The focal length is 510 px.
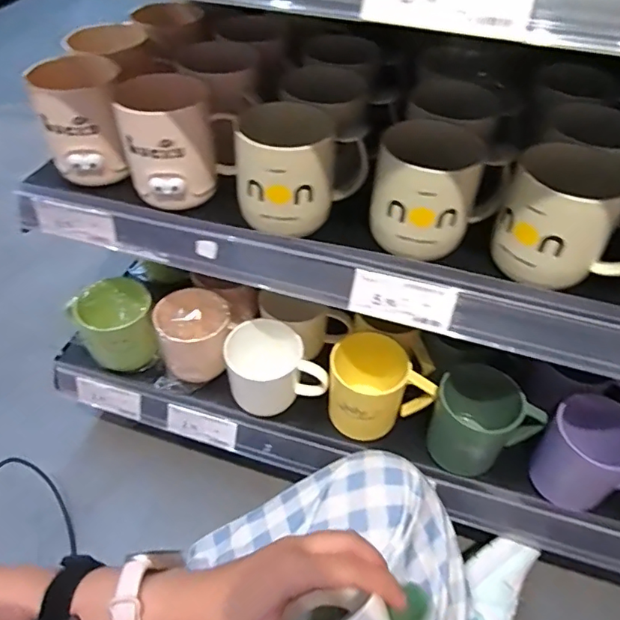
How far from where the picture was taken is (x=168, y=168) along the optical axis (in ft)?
1.516

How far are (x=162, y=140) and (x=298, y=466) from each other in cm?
37.7

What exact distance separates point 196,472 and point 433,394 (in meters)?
0.345

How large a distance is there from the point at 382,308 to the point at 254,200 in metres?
0.147

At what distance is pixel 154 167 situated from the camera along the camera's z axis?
462mm

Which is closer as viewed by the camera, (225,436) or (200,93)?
(200,93)

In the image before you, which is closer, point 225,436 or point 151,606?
point 151,606

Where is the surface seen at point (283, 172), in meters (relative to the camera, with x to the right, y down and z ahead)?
(-0.022, -0.112, 0.419)

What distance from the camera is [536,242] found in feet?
1.314

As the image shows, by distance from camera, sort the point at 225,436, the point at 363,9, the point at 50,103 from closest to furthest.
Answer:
the point at 363,9 → the point at 50,103 → the point at 225,436

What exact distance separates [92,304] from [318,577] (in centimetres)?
44.2

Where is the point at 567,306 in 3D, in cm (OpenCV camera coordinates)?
(21.2, -0.3, 42.2)

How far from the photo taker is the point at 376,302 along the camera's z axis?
0.457 metres

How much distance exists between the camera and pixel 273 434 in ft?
1.963

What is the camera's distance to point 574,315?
1.390ft

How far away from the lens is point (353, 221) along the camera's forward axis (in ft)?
1.612

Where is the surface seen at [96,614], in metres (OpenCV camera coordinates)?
(-0.130, 0.186, 0.318)

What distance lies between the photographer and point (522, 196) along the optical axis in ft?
1.301

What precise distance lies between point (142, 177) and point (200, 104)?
8.7 cm

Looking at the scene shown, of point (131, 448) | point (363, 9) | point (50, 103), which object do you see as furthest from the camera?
point (131, 448)

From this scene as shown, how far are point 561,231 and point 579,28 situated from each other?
15.2 cm

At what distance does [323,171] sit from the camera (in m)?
0.436

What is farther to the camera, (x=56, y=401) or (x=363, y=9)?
(x=56, y=401)
